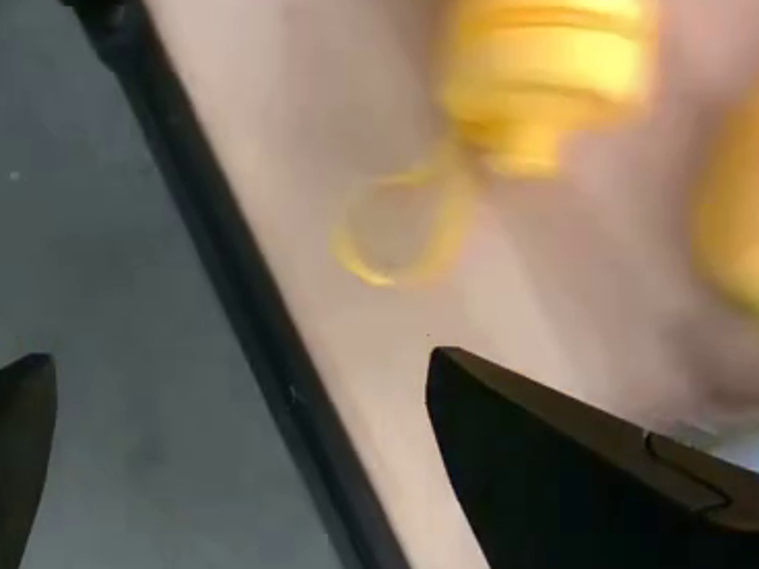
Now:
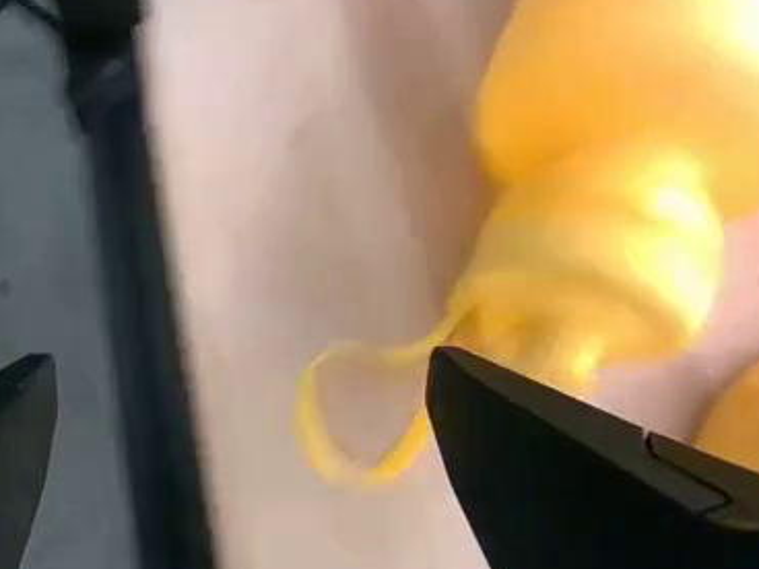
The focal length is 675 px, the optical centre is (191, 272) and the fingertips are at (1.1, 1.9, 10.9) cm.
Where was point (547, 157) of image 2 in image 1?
out of view
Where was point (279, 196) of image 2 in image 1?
[286, 66]
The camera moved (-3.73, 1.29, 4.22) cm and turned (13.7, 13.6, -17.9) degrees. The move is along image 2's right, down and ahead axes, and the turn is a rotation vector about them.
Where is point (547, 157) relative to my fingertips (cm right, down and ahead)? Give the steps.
Match in image 1: out of view, so can't triangulate
Depth ≈ 15.6 cm
Right of the camera = (x - centre x) * depth / focal length = (547 - 191) * 15.6 / 675 = 8.2 cm
Down from the camera = (y - centre y) * depth / focal length = (157 - 272) * 15.6 / 675 = -2.7 cm
From the fingertips = (right, down, depth) - fingertips = (8.2, -2.7, 15.6) - (1.1, 1.9, 10.9) = (7.1, -4.6, 4.7) cm
Between the fingers? no
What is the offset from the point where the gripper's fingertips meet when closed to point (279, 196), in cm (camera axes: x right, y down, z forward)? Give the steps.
Match in image 1: (286, 66)
Lens distortion: small
With the camera's turn undone = (286, 66) rotated by (-13.7, -13.6, 17.9) degrees = (158, 246)
Disparity in x = 158 - 279 = -121 px
Pixels from centre = 158 - 191 = -33 px
Depth = (focal length * move right - pixels from centre * move ahead) / disparity = (675 * (-3.73) - (-33) * 4.22) / (-121) = (-2517.75 - (-139.26)) / (-121) = -2378.49 / (-121) = 19.7 cm
Right of the camera = (x - centre x) * depth / focal length = (279 - 191) * 19.7 / 675 = 2.6 cm
Down from the camera = (y - centre y) * depth / focal length = (196 - 272) * 19.7 / 675 = -2.2 cm
From the fingertips = (right, down, depth) - fingertips = (2.6, -2.2, 19.7) - (1.1, 1.9, 10.9) = (1.5, -4.1, 8.8) cm
Between the fingers? no
